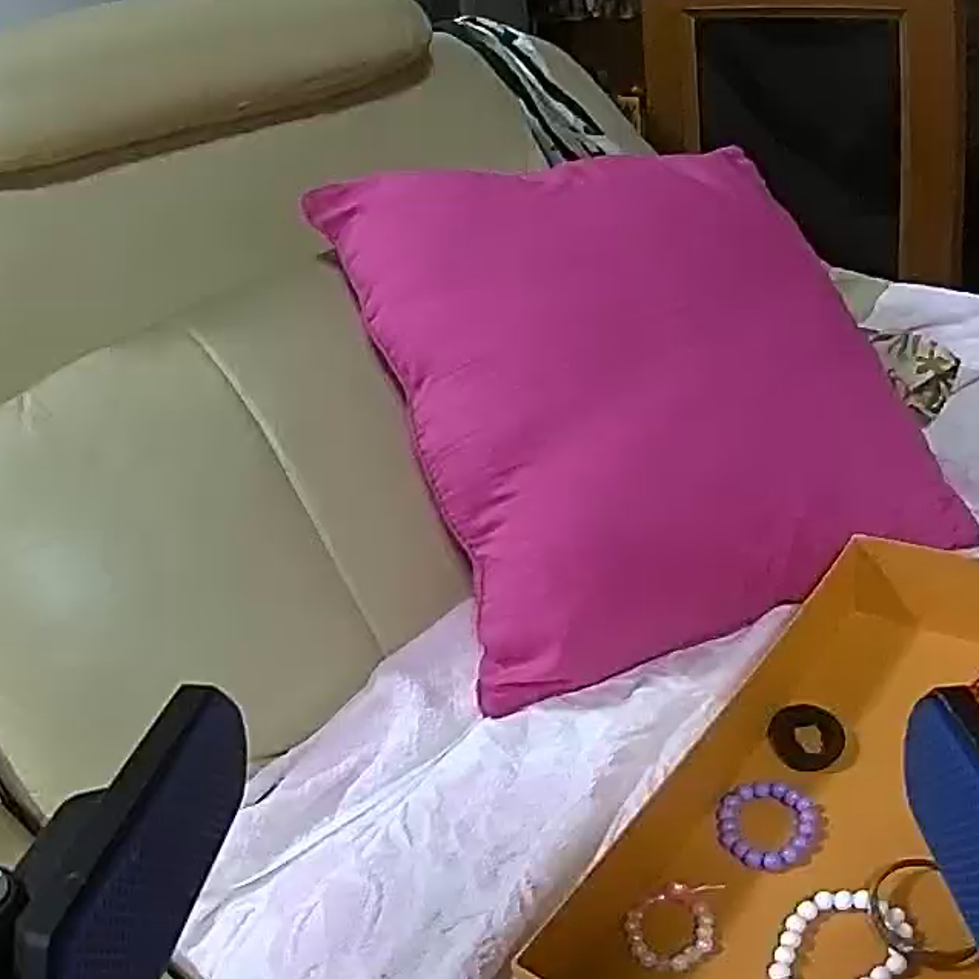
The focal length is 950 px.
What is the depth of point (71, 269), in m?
0.587
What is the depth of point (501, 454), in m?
0.551
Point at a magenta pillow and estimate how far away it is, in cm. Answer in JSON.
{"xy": [658, 424], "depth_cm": 56.5}
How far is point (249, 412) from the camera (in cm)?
57.2
